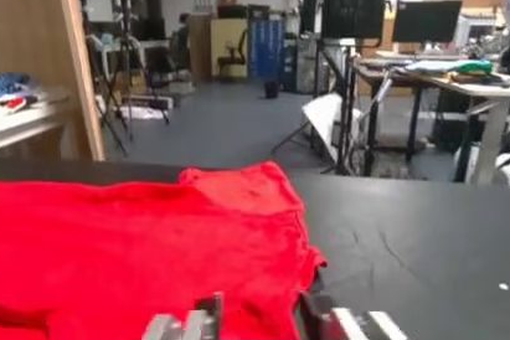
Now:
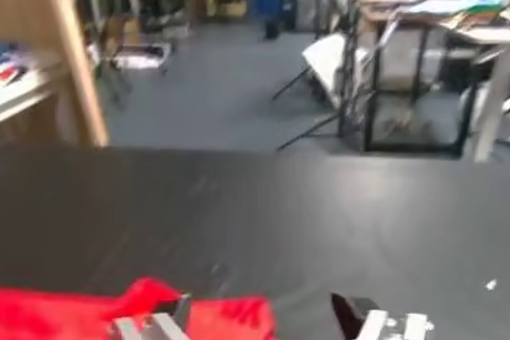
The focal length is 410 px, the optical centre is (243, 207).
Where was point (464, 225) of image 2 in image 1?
[469, 236]
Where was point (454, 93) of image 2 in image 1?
[448, 152]
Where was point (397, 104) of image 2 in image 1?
[393, 160]
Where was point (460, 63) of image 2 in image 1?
[453, 124]
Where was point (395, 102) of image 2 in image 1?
[391, 157]
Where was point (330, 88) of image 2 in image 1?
[328, 141]
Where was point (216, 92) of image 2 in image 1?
[216, 143]
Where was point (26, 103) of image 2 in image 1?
[32, 131]
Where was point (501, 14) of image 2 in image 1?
[491, 73]
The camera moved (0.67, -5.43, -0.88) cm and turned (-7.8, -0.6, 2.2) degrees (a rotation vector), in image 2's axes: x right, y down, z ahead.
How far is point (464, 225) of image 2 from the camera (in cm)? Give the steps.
Match in image 1: (469, 236)
Lens distortion: small
Corrected for the turn = (469, 236) rotated by (7.8, 0.6, -2.2) degrees = (475, 171)
Parallax in y = 171 - 225 = -54 px
Pixels from centre = 171 - 207 = -36 px
Depth = (focal length * move down - pixels from centre * move ahead) / parallax = (410 * (-5.43) - (-36) * (-0.88)) / (-54) = (-2226.3 - 31.68) / (-54) = -2257.98 / (-54) = 41.8 cm
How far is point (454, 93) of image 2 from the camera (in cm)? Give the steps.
Match in image 1: (448, 152)
Lens distortion: small
Corrected for the turn = (448, 152) rotated by (7.8, 0.6, -2.2) degrees = (456, 85)
Parallax in y = 85 - 93 = -8 px, too small to triangulate
Depth ~ 320.8 cm
